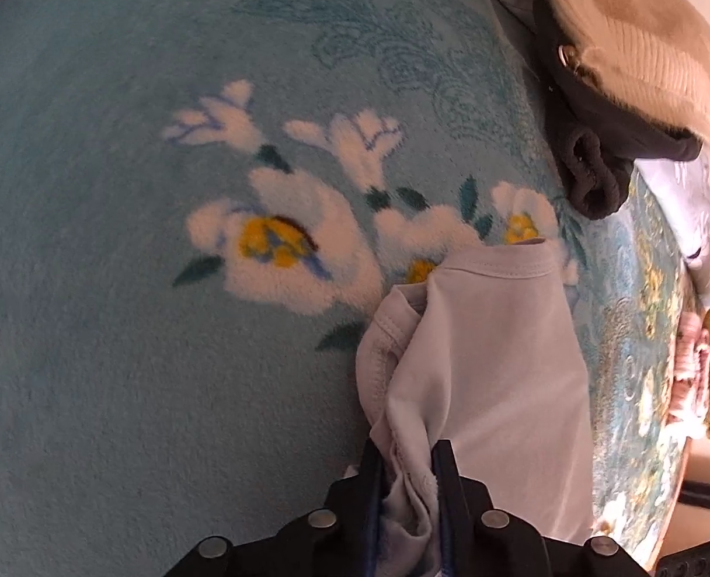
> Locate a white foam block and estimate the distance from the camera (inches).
I can't tell, because I don't see any white foam block.
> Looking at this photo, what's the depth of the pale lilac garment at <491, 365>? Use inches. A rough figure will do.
~5 inches
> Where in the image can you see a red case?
I don't see any red case in this image.
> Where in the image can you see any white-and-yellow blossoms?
<292, 249>
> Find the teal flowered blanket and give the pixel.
<105, 354>
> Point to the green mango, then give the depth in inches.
I don't see a green mango.
